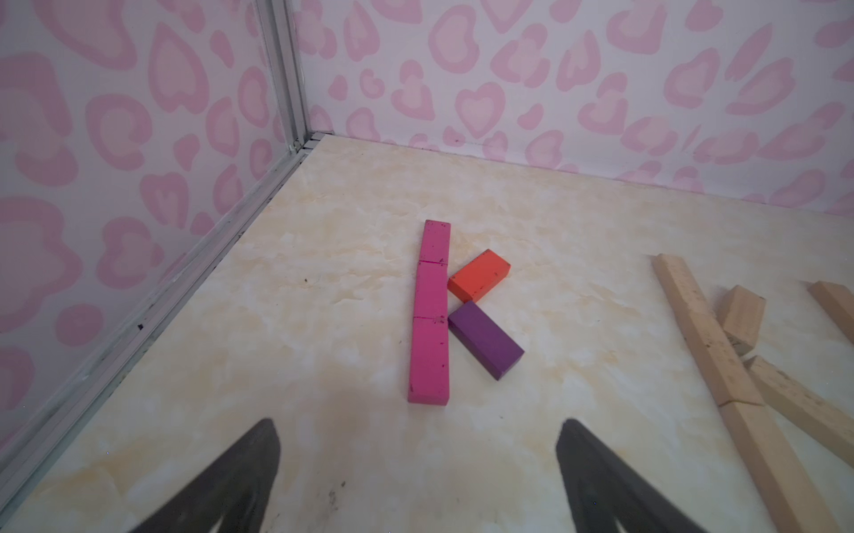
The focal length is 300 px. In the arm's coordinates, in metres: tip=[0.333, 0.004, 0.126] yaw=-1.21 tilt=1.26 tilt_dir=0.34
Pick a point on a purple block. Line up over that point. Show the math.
Purple block: pixel (473, 326)
Where the gripper would land: (402, 502)
Offset right in the picture ≈ 0.053 m
Offset up in the picture ≈ 0.108 m
Picture right, in the arm's axes = (cos(yaw), sin(yaw)) = (cos(-1.21), sin(-1.21)) = (0.353, -0.936)
Picture up, in the arm's axes = (-sin(yaw), cos(yaw)) = (0.936, 0.353)
Move = offset right × picture right + offset up × picture up = 0.053 × (0.353, -0.936) + 0.108 × (0.936, 0.353) = (0.120, -0.011) m
New position = tip + move = (0.333, 0.004) + (0.120, -0.011) = (0.453, -0.007) m
Length of the move = √(0.120² + (-0.011)²) = 0.121 m
Lined up to begin with (within 0.02 m)? 0.121 ≥ 0.02, so no
